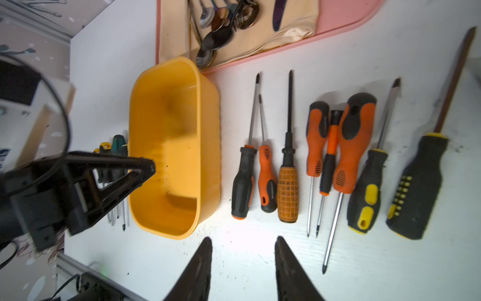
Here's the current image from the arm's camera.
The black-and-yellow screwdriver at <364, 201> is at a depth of 17.4cm.
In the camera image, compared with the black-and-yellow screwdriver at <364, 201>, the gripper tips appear lower.
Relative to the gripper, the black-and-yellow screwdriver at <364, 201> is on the right.
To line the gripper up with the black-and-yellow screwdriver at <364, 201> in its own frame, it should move 12.7cm right and 3.5cm down.
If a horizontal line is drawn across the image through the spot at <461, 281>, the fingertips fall above it.
